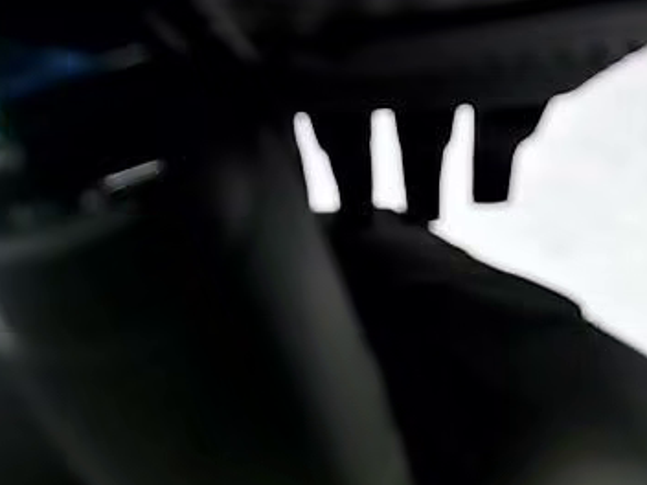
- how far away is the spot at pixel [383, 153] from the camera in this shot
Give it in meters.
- around 0.367 m
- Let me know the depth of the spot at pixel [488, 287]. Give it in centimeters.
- around 10.9 cm
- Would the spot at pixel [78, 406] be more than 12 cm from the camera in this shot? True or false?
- false
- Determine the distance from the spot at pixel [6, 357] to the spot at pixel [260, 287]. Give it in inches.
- around 1.1 in
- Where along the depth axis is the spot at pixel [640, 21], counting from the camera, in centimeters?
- around 5.7 cm
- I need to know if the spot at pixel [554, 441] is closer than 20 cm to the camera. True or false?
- true
